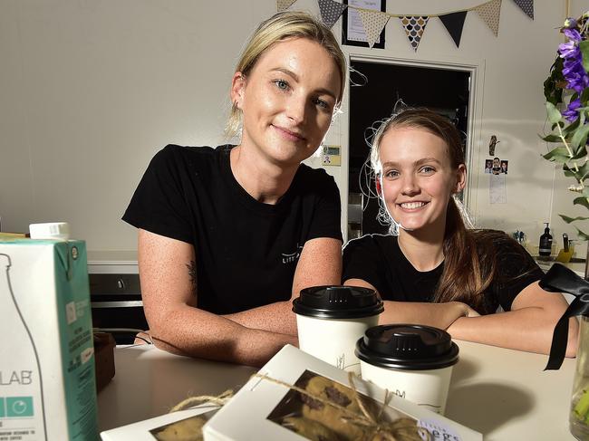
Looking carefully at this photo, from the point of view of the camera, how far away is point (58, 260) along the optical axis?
0.36 meters

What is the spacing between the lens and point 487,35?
2.85 meters

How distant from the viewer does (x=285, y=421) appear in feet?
1.07

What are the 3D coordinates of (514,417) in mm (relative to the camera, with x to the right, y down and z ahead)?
(295, 265, 551)

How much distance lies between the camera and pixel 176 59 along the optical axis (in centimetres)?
243

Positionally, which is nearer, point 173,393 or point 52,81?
point 173,393

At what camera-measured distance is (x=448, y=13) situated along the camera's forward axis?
8.95 ft

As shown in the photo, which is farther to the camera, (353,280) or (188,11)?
(188,11)

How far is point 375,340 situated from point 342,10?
102 inches

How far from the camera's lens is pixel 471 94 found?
2.92 meters

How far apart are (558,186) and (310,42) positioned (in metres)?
2.87

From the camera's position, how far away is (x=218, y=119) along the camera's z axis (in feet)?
8.32

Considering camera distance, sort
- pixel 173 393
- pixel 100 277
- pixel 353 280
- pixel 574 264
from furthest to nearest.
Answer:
pixel 574 264, pixel 100 277, pixel 353 280, pixel 173 393

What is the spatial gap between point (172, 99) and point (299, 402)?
7.87ft

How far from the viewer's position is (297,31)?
97cm

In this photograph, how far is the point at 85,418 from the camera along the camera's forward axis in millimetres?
401

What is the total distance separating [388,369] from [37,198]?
98.1 inches

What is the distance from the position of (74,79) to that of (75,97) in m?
0.10

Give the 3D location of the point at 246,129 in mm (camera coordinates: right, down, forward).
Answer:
(-125, -234, 1060)

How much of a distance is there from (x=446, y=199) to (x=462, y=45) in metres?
2.07

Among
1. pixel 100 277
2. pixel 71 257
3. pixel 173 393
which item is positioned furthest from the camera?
pixel 100 277

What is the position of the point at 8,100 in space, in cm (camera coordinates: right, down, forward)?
(-158, -66, 227)

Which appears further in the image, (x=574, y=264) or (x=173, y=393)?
(x=574, y=264)
